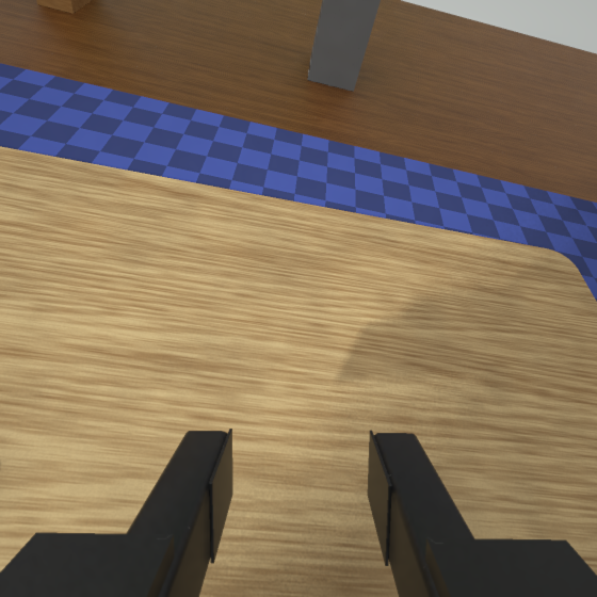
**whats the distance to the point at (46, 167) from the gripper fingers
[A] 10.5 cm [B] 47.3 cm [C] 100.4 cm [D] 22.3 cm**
D

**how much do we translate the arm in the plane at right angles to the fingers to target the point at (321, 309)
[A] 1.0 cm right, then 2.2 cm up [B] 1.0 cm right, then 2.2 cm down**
A

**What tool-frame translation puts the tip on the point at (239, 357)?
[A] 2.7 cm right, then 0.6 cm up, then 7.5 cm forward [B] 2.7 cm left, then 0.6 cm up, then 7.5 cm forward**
B

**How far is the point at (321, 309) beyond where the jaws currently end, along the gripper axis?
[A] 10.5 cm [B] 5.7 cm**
A

